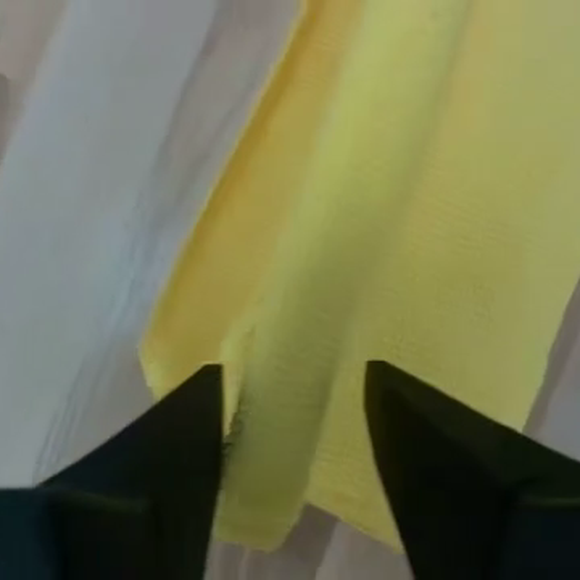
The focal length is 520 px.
- Determine the axial distance between the fingertips and the cloth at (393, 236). [centimetres] Tell me briefly.
- Approx. 3.7 cm.
- Is the cloth sitting left or right of the fingertips? Tell me briefly.
- My answer: right.
- State the up/down offset of the cloth from the gripper's pointing line in the tool frame. [centimetres] Tell me briefly.
- About 2.3 cm up.
